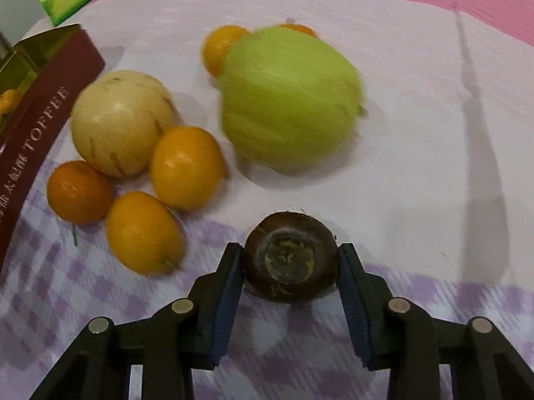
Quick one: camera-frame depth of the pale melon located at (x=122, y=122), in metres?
0.119 m
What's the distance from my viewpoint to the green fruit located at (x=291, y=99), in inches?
3.9 in
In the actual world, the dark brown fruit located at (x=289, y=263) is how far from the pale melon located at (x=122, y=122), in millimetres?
100 mm
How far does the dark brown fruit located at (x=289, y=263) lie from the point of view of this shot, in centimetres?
10.4 cm
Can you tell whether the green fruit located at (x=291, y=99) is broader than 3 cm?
yes
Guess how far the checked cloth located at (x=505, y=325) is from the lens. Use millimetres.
89 mm
